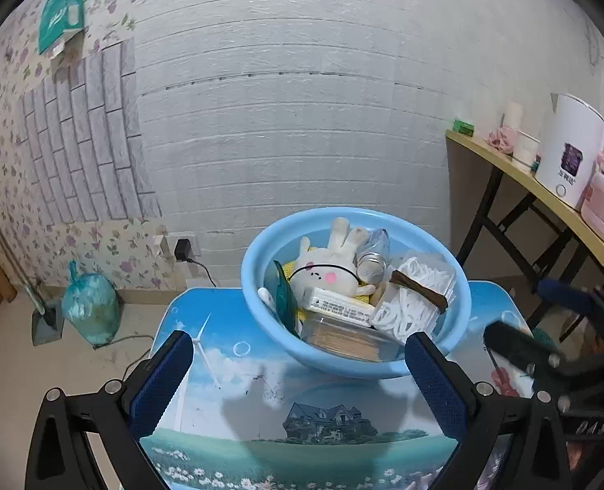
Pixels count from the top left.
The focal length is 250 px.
The distance between the lens and the white brick-patterned wall at (296,129) is 0.621 m.
From where the picture was taken, the white plush rabbit at (328,267) is about 0.269 m away.
A string stretched from the low table at (254,445) to the white brick-patterned wall at (296,129) would measure 0.666 m.
From the blue basin at (254,281) to the white plush rabbit at (328,267) it is 0.080 m.
distance from the point at (457,266) to the point at (476,117) is roughly 0.650 m
The camera is separated from the low table at (254,445) by 0.184 m.
